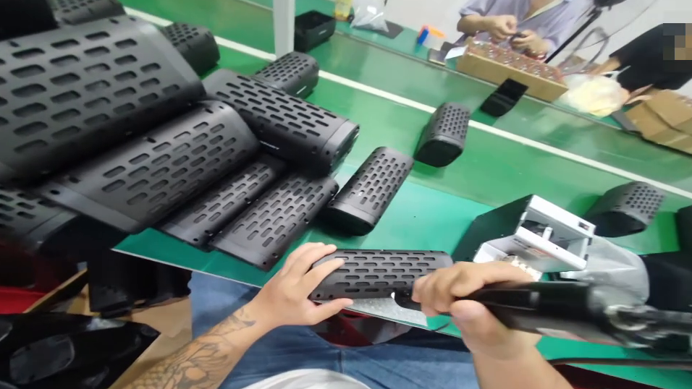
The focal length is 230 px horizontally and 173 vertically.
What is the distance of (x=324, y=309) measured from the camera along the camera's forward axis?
273 millimetres

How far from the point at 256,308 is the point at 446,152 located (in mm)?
585

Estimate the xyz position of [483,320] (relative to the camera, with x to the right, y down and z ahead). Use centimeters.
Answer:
(8.7, 10.5, 12.9)

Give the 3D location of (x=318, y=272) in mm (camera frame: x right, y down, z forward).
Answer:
(-35, 129, 271)

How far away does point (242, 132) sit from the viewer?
32.8cm

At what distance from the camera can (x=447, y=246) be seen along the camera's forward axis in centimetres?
47.4

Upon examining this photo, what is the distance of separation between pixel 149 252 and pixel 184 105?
298mm

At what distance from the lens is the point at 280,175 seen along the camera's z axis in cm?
40.7

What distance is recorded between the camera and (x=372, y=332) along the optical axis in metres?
0.899

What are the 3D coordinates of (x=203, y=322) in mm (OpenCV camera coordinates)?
(-261, 308, 370)

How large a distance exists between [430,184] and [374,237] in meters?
0.266

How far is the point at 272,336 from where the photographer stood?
39.5cm

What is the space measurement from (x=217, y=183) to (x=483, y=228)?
535mm

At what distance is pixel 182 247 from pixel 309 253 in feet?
0.758

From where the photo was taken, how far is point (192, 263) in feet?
1.164

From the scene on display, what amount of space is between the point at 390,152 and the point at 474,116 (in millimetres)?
696

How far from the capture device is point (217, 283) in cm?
40.9

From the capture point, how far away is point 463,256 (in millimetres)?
449
